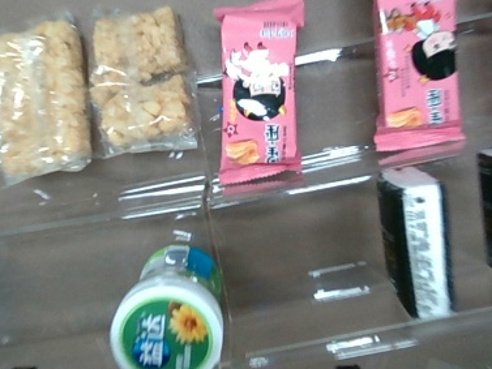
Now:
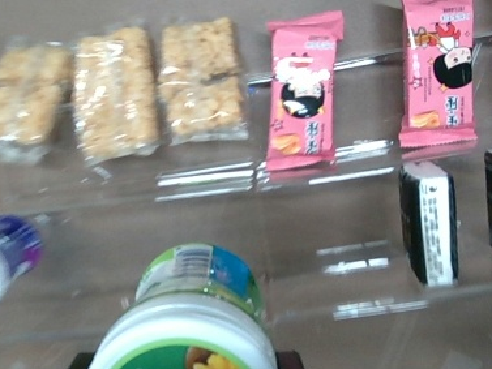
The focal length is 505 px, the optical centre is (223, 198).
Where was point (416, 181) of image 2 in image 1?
[400, 191]
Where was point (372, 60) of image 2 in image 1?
[339, 53]
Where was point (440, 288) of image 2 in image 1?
[434, 322]
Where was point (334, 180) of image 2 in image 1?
[301, 193]
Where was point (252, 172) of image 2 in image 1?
[203, 187]
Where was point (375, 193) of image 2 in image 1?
[349, 206]
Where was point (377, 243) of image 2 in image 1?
[354, 265]
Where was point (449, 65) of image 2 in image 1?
[429, 53]
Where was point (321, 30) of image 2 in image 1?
[278, 15]
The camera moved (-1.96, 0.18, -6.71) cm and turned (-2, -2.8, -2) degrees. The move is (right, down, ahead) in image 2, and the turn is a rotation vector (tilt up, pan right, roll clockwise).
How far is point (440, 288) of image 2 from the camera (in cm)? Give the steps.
In image 1: (434, 322)
Lens distortion: small
Without the rotation = (434, 322) rotated by (2, 2.8, 2) degrees = (457, 314)
Parallax in y = 314 - 288 = 26 px
Pixels from centre = 314 - 198 = 116 px
Depth = (focal length * move down - pixels from centre * move ahead) / parallax = (505 * 0.18 - 116 * (-6.71)) / 26 = (90.9 - (-778.36)) / 26 = 869.26 / 26 = 33.4 cm
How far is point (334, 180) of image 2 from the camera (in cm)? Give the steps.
In image 1: (301, 193)
Lens distortion: small
Without the rotation = (301, 193) rotated by (2, 2.8, 2) degrees = (327, 178)
Parallax in x = 327 - 334 = -7 px, too small to triangulate
Depth ~ 46.0 cm
